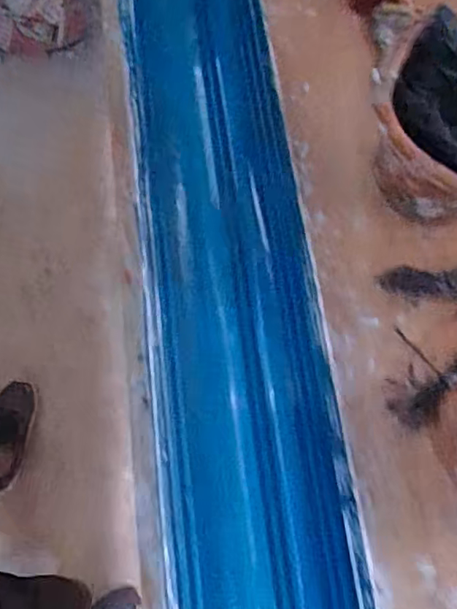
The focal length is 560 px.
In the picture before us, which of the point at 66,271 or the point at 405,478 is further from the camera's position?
the point at 66,271

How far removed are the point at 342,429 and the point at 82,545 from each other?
985mm

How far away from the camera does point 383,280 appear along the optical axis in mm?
718

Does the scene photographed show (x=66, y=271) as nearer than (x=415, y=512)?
No

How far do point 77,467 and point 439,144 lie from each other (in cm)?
115.3

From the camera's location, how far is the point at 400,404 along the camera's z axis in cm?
66.0

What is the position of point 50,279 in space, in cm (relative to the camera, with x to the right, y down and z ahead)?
(-53.4, -7.4, 165.8)

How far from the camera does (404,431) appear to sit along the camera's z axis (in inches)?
25.58

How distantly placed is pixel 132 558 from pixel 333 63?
1143mm

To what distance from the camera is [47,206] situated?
1712mm

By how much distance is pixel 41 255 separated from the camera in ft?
5.518

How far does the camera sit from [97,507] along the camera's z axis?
137.4 centimetres

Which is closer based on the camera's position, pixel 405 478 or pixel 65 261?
pixel 405 478

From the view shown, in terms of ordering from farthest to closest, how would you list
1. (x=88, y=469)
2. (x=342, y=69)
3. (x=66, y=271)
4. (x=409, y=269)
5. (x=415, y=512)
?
(x=66, y=271)
(x=88, y=469)
(x=342, y=69)
(x=409, y=269)
(x=415, y=512)

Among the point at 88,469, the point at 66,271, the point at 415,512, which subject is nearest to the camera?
the point at 415,512

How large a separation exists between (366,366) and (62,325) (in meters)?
1.132

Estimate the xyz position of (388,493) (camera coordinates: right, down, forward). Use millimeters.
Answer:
(179, 212, 629)

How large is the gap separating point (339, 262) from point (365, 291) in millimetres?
50

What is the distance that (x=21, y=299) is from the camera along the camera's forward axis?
5.426 feet

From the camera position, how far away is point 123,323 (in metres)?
1.553

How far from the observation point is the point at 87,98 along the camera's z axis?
5.523ft

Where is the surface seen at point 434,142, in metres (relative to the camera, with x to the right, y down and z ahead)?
(0.241, -0.189, 0.663)

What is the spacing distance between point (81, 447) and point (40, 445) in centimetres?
10.8
